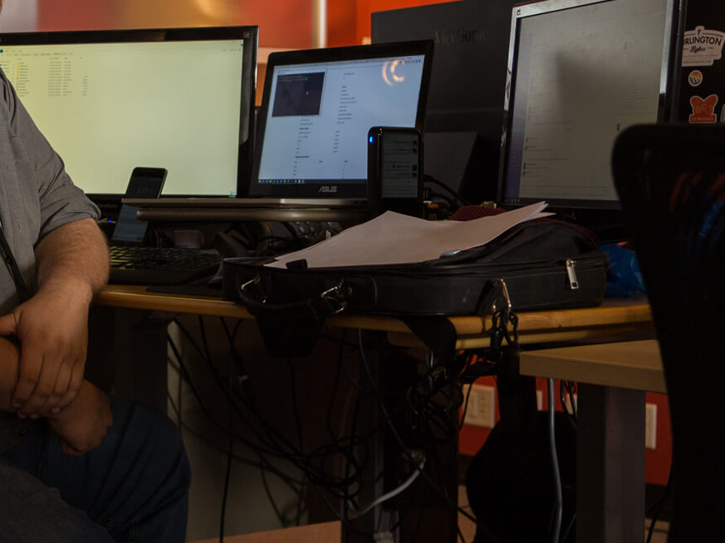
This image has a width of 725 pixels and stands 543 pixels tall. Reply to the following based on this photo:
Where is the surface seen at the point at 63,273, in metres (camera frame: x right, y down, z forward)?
(-0.41, 0.00, 1.75)

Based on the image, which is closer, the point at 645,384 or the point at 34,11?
the point at 645,384

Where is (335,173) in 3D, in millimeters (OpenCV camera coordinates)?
(-53, -188, 2453)

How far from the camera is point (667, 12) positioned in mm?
1908

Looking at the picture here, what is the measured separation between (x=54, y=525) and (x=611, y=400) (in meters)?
0.62

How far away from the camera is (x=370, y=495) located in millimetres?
2514

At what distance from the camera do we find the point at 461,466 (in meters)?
3.94

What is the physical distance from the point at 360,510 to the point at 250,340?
1.93ft

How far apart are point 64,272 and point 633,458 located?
81 centimetres

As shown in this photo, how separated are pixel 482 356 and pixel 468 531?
73.3 inches

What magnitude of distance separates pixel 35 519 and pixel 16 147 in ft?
2.45

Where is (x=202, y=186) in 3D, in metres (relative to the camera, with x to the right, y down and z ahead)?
(-0.34, -0.18, 2.69)

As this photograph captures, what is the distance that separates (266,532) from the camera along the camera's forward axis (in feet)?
10.5

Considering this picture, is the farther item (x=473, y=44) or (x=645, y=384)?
(x=473, y=44)

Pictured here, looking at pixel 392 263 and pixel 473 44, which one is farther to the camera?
pixel 473 44

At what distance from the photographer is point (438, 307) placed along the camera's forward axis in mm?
1450

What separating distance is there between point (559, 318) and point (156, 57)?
1.47 meters

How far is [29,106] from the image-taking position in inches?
110

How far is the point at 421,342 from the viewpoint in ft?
4.95

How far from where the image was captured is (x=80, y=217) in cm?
199

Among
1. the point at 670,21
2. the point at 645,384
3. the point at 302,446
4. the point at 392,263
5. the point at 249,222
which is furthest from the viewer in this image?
the point at 302,446

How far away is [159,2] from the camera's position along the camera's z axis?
3414 millimetres

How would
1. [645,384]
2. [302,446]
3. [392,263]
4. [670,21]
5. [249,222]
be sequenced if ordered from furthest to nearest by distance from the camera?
[302,446] > [249,222] > [670,21] > [392,263] > [645,384]
